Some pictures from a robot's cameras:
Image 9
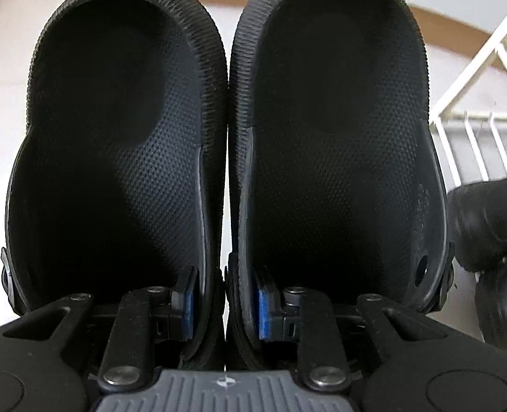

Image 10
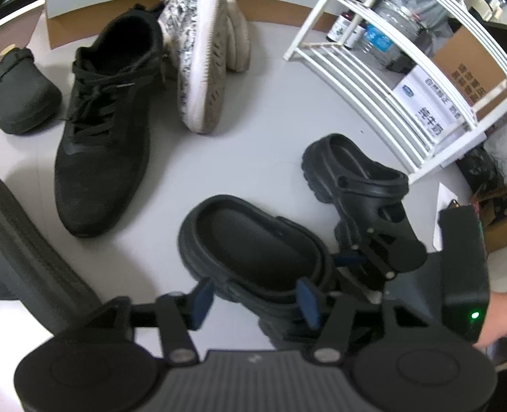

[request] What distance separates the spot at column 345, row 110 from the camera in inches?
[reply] about 19.6 inches
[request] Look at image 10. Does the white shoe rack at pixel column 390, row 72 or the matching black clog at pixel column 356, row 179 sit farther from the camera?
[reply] the white shoe rack
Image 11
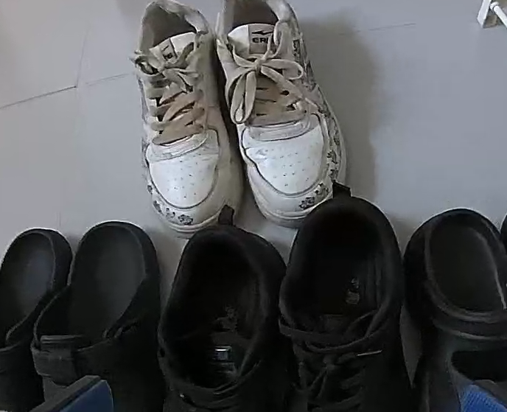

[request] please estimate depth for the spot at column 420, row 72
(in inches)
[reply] about 24.6 inches
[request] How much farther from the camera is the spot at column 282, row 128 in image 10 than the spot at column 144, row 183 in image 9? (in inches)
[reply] 10.2 inches
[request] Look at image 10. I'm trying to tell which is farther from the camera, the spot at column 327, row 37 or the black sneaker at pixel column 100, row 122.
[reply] the spot at column 327, row 37
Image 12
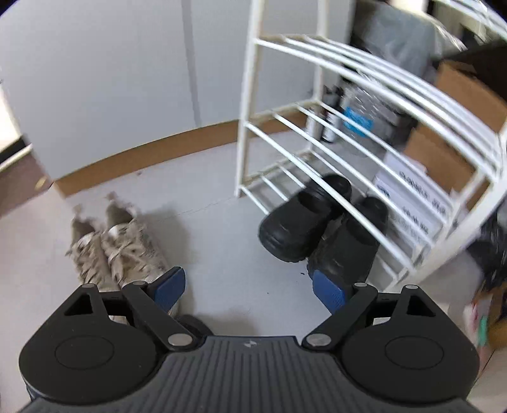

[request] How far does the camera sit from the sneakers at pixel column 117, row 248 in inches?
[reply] about 15.5 inches
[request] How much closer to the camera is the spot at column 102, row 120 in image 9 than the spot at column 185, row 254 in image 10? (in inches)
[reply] 3.5 inches
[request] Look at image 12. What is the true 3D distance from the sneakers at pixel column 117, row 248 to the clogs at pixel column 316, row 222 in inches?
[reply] about 14.9 inches
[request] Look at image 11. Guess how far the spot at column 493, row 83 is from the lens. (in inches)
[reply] about 23.7 inches
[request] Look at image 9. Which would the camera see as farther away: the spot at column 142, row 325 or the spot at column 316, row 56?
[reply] the spot at column 316, row 56
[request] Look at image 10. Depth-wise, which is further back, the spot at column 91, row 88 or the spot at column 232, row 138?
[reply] the spot at column 232, row 138
